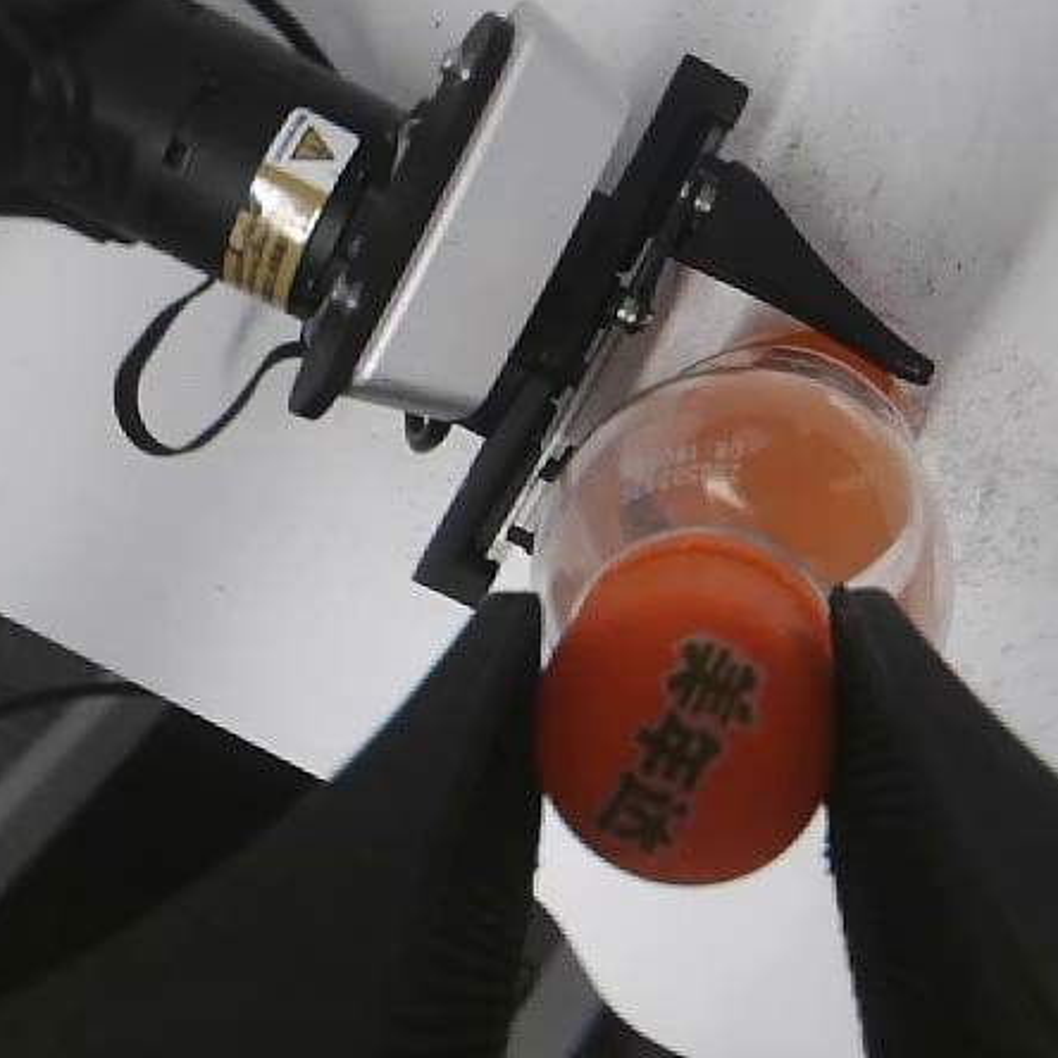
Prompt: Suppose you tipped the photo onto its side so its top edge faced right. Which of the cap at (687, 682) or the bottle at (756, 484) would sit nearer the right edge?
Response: the bottle

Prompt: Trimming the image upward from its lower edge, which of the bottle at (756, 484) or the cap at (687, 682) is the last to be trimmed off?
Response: the bottle

